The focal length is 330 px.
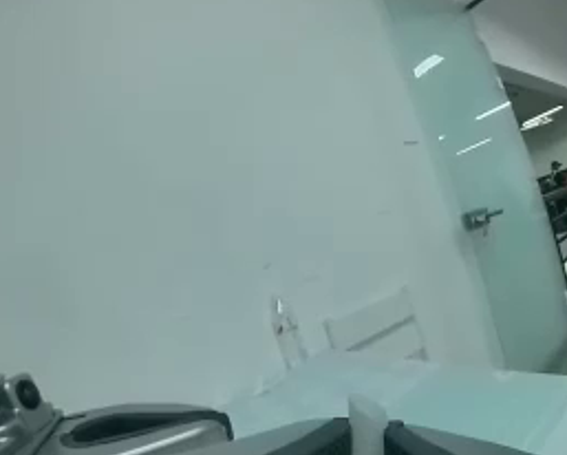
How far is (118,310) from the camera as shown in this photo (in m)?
0.809

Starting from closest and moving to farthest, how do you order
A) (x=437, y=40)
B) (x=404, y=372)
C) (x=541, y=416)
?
(x=541, y=416) → (x=404, y=372) → (x=437, y=40)

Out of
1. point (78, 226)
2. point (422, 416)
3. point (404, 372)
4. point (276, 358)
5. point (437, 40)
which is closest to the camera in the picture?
point (422, 416)

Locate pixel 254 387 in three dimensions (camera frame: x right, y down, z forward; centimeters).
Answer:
(-8.9, 42.2, 84.6)

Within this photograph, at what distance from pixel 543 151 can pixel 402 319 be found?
3.256m

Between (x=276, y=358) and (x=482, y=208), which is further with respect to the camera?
(x=482, y=208)

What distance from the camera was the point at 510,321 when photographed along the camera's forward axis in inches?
45.85

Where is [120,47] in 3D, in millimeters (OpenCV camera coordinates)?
(-512, -538, 952)

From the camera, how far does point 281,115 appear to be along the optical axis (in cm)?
110.4

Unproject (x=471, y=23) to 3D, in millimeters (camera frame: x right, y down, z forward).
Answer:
(1081, -1301, 1671)

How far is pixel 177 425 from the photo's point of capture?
16.6cm

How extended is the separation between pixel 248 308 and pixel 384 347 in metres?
0.473

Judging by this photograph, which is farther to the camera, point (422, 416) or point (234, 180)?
point (234, 180)

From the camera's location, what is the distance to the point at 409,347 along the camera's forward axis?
1054mm

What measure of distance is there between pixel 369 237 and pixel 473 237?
18.04 inches

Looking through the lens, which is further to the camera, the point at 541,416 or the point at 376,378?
the point at 376,378

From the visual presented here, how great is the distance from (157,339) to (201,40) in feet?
3.005

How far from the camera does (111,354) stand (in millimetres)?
776

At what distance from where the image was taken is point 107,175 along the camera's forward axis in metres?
0.872

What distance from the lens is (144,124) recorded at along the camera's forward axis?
935 millimetres

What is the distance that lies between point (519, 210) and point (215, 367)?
152.0 centimetres

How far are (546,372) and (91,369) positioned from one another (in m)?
1.845

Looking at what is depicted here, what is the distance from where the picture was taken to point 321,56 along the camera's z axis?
1233 mm
